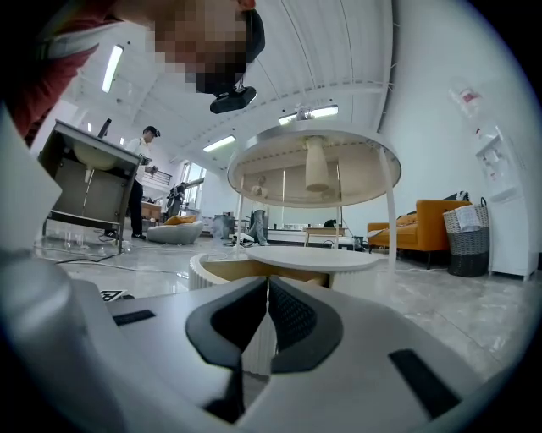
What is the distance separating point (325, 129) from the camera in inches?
6.80

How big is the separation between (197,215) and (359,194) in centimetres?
505.2

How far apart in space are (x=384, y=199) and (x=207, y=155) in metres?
5.367

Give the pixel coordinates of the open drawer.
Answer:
(255, 269)

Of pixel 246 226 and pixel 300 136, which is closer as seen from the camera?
pixel 300 136

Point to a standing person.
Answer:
[136, 196]

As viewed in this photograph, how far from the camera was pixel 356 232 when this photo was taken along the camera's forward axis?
288.1 cm

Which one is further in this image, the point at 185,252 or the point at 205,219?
the point at 205,219

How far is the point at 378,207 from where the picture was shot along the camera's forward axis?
105.15 inches

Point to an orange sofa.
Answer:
(423, 233)

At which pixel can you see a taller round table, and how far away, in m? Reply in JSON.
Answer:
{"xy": [313, 161], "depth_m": 0.289}

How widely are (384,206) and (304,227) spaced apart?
2.121 metres

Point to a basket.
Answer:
(466, 237)

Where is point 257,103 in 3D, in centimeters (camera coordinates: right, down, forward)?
(-28.6, -227.7, 209.6)

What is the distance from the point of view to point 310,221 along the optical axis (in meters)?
3.531

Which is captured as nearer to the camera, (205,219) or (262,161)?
(262,161)

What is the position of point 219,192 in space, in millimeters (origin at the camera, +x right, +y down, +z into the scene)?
(-2110, -931, 4902)

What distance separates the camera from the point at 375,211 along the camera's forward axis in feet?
8.831

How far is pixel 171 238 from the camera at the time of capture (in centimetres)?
143.6

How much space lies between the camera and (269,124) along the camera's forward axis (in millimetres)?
2657

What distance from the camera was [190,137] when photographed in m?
2.970

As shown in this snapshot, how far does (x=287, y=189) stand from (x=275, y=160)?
206 mm
